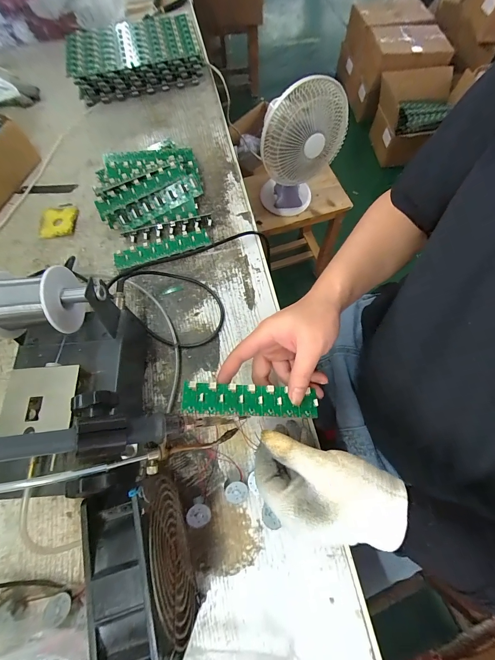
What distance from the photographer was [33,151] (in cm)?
50.9

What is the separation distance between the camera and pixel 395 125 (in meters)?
1.292

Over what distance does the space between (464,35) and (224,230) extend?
1.716m

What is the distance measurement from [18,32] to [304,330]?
937 millimetres

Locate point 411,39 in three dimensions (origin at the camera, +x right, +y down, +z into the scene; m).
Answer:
(0.674, -1.192, 1.188)

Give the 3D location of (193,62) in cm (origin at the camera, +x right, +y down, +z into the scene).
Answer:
(-9.9, -48.5, 52.5)

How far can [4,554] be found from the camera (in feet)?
0.969

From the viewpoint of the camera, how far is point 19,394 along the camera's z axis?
0.863 feet

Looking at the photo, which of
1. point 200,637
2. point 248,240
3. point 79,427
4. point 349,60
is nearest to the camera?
point 79,427

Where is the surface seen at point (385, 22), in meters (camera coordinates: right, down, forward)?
(0.622, -1.387, 1.308)

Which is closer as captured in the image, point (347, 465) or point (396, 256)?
point (347, 465)

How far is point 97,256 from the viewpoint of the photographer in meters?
0.436

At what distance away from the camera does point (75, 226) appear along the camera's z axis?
453mm

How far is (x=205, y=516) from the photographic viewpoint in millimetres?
292

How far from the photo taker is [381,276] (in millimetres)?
376

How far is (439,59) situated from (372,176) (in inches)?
18.28

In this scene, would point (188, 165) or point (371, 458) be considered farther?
point (188, 165)

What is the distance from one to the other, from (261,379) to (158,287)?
0.676 feet

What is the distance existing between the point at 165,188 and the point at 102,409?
1.119 ft

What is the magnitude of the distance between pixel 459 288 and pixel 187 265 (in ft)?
1.077

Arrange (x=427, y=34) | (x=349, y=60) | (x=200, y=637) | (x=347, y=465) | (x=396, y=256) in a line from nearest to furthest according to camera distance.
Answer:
(x=347, y=465)
(x=200, y=637)
(x=396, y=256)
(x=427, y=34)
(x=349, y=60)

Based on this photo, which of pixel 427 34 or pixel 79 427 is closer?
pixel 79 427

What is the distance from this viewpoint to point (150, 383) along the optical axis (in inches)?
14.21
